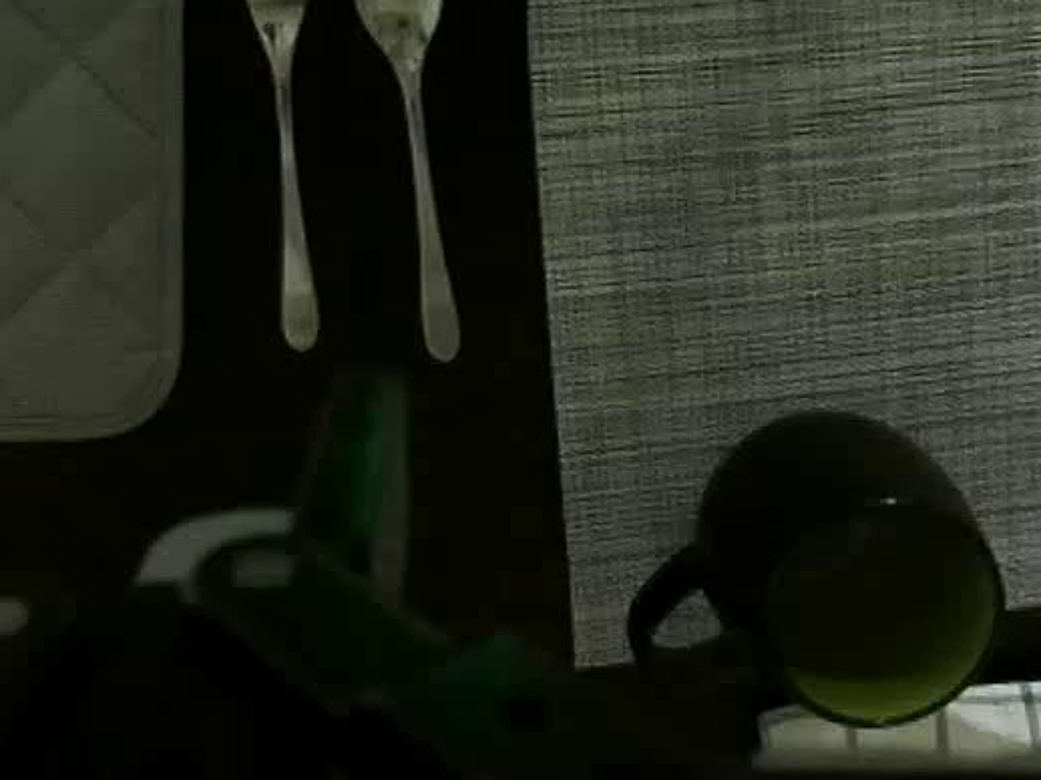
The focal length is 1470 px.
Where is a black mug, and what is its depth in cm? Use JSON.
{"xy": [845, 569], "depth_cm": 51.2}
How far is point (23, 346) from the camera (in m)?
0.559
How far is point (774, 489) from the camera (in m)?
0.541
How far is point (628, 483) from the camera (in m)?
0.610
